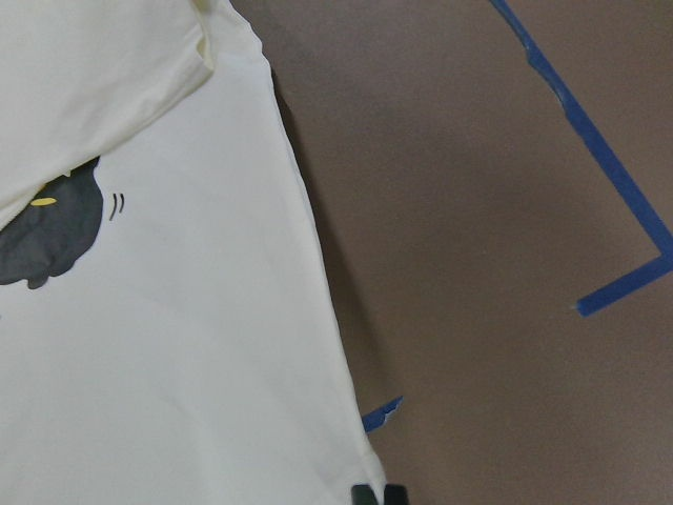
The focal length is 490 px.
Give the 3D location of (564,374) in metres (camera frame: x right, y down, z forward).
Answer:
(0.130, 0.071, 0.279)

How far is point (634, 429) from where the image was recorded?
0.878 ft

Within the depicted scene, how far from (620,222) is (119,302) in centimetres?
31.3

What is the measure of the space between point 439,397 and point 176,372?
16.2 cm

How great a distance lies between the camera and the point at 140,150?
0.34 metres

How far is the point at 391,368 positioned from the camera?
304 mm

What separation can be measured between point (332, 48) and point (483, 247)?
0.548ft

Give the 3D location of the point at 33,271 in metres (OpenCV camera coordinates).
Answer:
(-0.216, 0.015, 0.345)

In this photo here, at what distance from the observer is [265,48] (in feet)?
1.13

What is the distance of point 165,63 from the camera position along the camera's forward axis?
0.34m

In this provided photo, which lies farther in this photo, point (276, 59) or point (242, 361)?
point (276, 59)

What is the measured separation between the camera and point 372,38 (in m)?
0.32

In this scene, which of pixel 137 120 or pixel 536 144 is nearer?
pixel 536 144

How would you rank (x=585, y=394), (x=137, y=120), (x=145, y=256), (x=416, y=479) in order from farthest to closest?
1. (x=137, y=120)
2. (x=145, y=256)
3. (x=416, y=479)
4. (x=585, y=394)

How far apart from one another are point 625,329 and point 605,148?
10.4cm

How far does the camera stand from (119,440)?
30.6 cm

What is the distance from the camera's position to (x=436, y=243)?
30.3cm

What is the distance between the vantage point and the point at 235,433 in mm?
281

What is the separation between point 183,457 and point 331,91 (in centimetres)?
25.0

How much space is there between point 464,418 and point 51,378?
27.5 cm

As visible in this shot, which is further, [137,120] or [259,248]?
[137,120]

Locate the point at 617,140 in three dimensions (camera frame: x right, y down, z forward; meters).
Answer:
(0.162, -0.064, 0.281)

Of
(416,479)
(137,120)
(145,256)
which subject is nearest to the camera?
(416,479)
